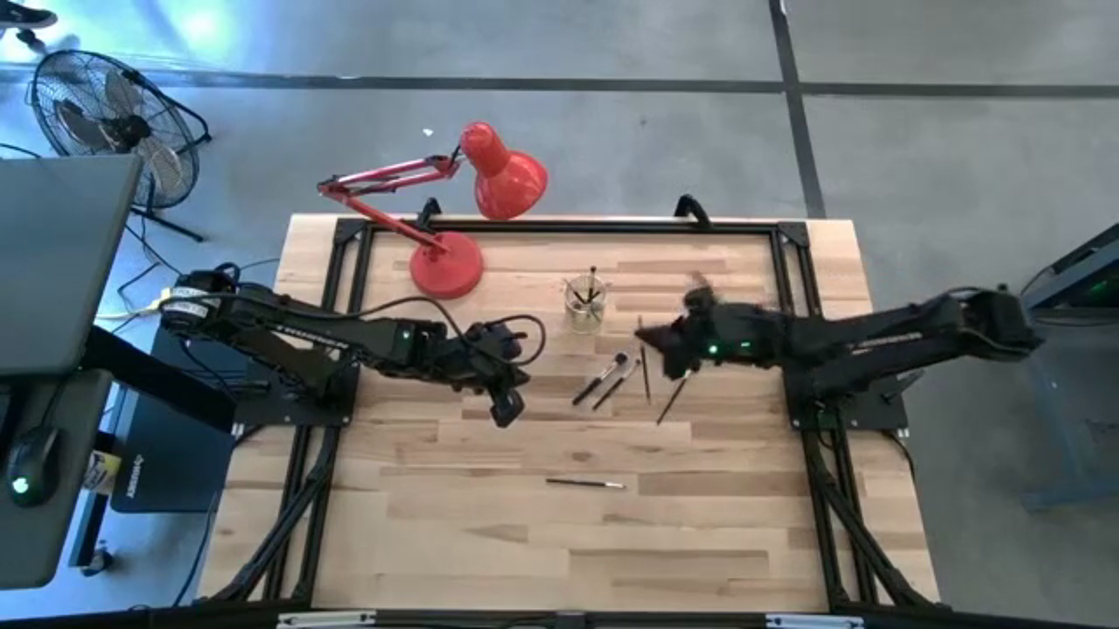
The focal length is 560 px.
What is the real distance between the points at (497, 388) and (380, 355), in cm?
19.9
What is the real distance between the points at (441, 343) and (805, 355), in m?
0.504
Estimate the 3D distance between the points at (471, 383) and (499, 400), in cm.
4.9
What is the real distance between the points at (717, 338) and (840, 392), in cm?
24.1
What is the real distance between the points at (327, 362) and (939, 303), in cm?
90.2
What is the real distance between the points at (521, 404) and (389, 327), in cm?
22.1
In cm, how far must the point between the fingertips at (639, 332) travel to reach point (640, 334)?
0.9
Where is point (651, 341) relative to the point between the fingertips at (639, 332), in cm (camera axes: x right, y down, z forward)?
1.7, 1.4, -2.1
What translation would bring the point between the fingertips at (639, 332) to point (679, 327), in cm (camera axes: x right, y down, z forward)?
6.1, -0.9, -3.1
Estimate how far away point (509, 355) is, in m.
0.832
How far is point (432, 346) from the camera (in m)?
0.761
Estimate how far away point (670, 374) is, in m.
0.818
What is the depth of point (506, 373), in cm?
87.3
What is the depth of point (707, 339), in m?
0.846
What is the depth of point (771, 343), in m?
0.784
